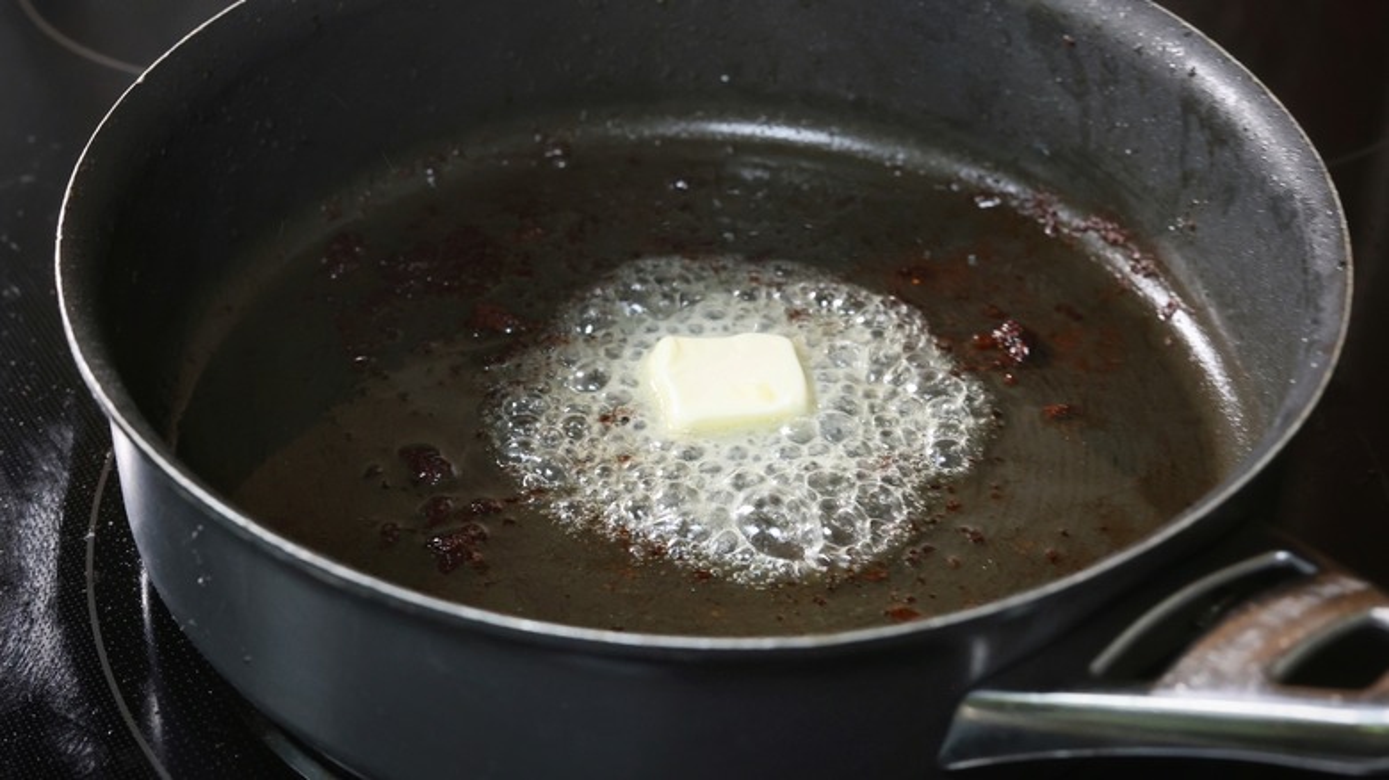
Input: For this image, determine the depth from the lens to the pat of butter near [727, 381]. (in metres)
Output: 0.456
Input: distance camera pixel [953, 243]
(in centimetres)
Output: 51.0
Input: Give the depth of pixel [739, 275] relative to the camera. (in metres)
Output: 0.499
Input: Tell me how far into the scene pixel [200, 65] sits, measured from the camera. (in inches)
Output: 18.4
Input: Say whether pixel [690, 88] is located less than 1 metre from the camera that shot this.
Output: Yes.
